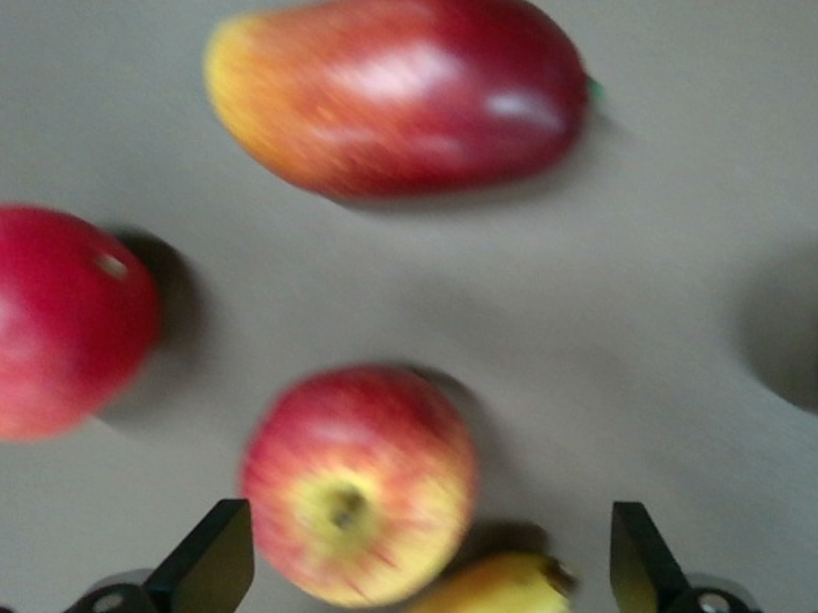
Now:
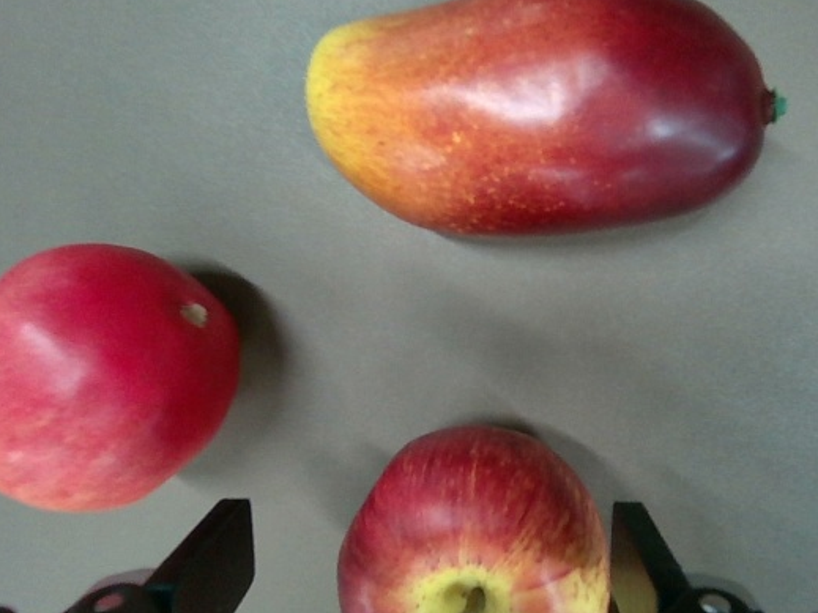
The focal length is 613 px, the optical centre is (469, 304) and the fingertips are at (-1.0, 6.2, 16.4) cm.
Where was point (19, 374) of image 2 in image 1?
out of view
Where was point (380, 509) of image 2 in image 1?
[271, 427]
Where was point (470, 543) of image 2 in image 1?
[345, 453]
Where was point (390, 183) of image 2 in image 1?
[275, 152]
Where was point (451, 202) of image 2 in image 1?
[326, 168]
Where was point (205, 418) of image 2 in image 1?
[122, 357]
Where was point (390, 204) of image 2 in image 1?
[279, 171]
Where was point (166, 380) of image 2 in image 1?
[85, 322]
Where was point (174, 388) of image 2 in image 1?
[93, 329]
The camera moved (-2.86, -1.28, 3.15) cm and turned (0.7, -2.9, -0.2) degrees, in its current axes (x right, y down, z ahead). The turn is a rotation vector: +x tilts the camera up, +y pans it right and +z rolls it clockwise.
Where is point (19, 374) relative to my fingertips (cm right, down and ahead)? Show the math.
Same point in image 1: out of view, so can't triangulate
Depth ≈ 14.9 cm
Right of the camera ≈ -11.1 cm
Down from the camera ≈ 1.7 cm
From the fingertips = (right, down, depth) − fingertips = (-11.1, 1.7, 14.9) − (-1.0, 6.2, 16.4) = (-10.1, -4.5, -1.5) cm
Between the fingers? no
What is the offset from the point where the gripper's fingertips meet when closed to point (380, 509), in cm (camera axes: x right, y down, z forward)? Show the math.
Same point in image 1: (271, 427)
Lens distortion: small
Corrected for the turn = (271, 427) rotated by (-0.7, 2.9, 0.2) degrees = (304, 432)
Parallax in y = 432 − 509 = -77 px
Pixels from centre = 432 − 304 = 128 px
Depth = (focal length × move down − pixels from centre × move ahead) / parallax = (613 × (-1.28) − 128 × 3.15) / (-77) = (-784.64 − 403.2) / (-77) = -1187.84 / (-77) = 15.4 cm
Right of the camera = (x − centre x) × depth / focal length = (380 − 469) × 15.4 / 613 = -2.2 cm
Down from the camera = (y − centre y) × depth / focal length = (509 − 304) × 15.4 / 613 = 5.2 cm
From the fingertips = (right, down, depth) − fingertips = (-2.2, 5.2, 15.4) − (-1.0, 6.2, 16.4) = (-1.2, -1.0, -1.0) cm
Between the fingers? maybe
